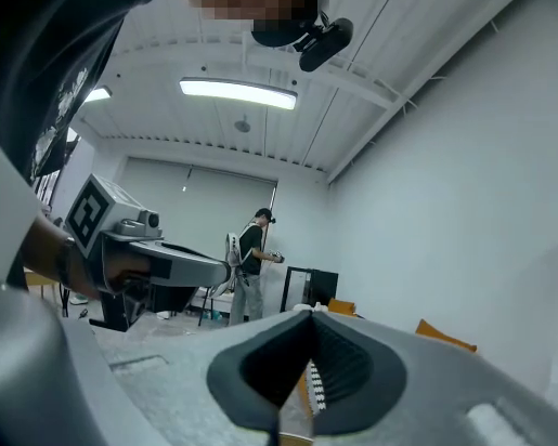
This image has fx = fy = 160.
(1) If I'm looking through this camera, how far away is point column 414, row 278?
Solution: About 0.93 m.
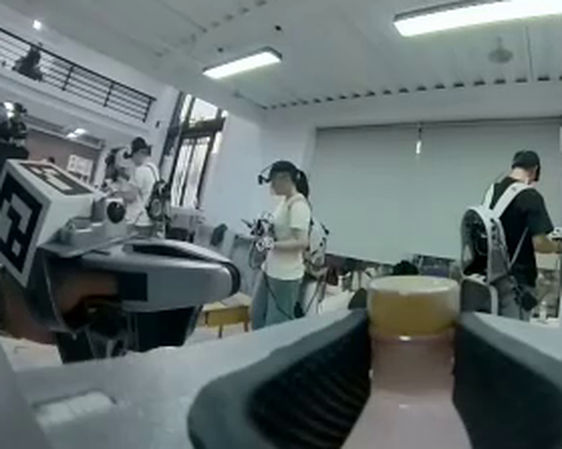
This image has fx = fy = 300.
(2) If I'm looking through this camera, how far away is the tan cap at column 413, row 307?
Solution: About 0.10 m.
